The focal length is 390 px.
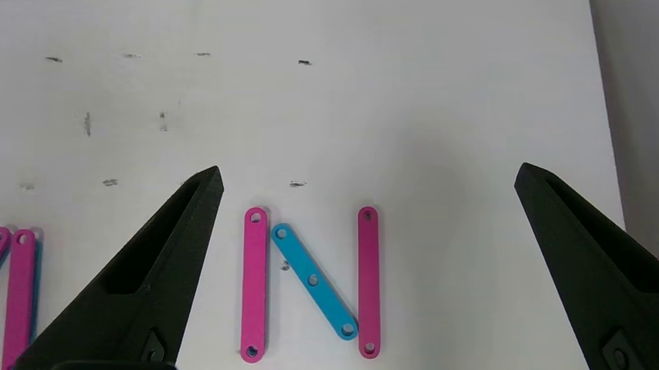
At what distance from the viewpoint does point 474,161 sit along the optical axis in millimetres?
354

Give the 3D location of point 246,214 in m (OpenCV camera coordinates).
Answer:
(-0.074, 0.026, 0.344)

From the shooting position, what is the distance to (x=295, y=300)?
33.3 centimetres

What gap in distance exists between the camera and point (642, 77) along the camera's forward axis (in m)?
0.413

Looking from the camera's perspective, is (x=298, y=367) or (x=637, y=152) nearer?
(x=298, y=367)

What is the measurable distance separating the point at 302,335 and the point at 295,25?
30.6 cm

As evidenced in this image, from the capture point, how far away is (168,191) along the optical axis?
36.7cm

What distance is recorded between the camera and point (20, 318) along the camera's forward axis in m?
0.337

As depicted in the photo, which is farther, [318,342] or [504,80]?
[504,80]

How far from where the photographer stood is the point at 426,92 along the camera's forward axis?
375 millimetres

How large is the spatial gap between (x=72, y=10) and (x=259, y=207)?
0.316 m

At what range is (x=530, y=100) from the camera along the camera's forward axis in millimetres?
366

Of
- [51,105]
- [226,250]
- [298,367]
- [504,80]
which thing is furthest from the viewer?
[51,105]

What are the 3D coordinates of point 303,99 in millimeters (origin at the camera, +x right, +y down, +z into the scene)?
(-25, -84, 382)

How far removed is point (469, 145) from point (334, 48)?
166 millimetres

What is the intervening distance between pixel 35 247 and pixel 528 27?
0.524 metres

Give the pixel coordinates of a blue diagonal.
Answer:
[312,281]

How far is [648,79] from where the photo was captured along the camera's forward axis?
1.337ft
